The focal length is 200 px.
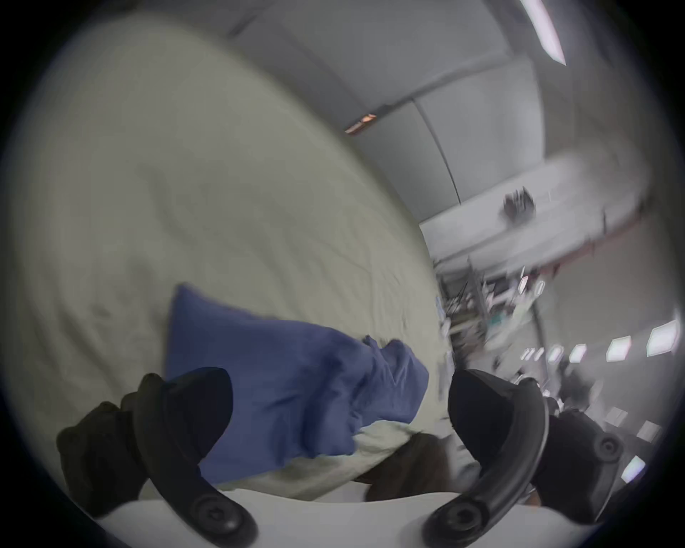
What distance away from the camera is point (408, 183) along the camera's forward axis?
5.182ft

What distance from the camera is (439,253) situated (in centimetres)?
238.5

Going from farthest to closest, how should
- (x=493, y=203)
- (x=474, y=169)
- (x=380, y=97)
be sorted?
1. (x=493, y=203)
2. (x=474, y=169)
3. (x=380, y=97)

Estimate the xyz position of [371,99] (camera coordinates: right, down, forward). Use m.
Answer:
(0.183, -1.113, 0.963)

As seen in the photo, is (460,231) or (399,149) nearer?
(399,149)

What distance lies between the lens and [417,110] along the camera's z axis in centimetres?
99.5

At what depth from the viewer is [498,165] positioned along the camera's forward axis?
50.53 inches

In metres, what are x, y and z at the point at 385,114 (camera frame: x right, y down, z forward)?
(0.280, -1.060, 1.050)

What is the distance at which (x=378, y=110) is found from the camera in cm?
102.9

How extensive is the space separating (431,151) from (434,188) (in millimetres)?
407

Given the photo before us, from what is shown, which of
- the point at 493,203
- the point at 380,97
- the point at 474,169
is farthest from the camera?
the point at 493,203

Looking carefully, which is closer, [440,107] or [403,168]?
[440,107]

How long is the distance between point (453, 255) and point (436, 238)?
33.9 centimetres

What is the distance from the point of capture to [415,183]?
5.190 feet

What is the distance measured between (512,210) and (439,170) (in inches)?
54.12

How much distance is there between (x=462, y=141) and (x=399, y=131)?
525 mm

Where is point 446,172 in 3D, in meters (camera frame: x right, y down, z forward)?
(0.880, -0.873, 1.442)

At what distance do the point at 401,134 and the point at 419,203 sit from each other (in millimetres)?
769

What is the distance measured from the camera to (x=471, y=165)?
52.77 inches

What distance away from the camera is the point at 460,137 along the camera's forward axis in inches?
44.39

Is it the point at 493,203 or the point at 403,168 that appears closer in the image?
the point at 403,168

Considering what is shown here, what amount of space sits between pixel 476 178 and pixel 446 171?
1.156ft

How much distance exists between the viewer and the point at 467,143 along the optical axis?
3.819 feet
